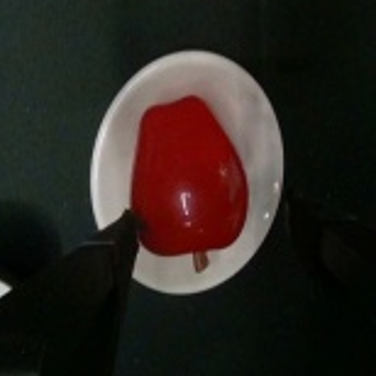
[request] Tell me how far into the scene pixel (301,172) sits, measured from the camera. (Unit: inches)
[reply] 8.3
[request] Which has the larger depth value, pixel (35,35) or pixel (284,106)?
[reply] pixel (284,106)
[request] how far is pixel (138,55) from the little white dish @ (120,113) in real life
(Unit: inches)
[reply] 0.9
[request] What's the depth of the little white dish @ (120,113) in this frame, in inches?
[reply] 7.1
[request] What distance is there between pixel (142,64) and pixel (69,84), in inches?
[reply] 1.3
